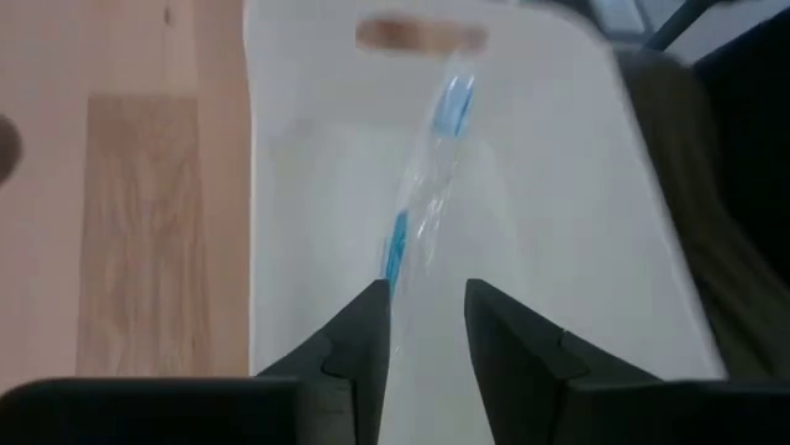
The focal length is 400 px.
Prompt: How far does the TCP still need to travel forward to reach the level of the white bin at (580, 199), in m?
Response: 0.132 metres more.

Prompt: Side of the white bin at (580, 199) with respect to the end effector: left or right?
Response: Looks like right.

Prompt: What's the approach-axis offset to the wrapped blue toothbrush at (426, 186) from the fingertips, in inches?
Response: 4.7 inches forward.

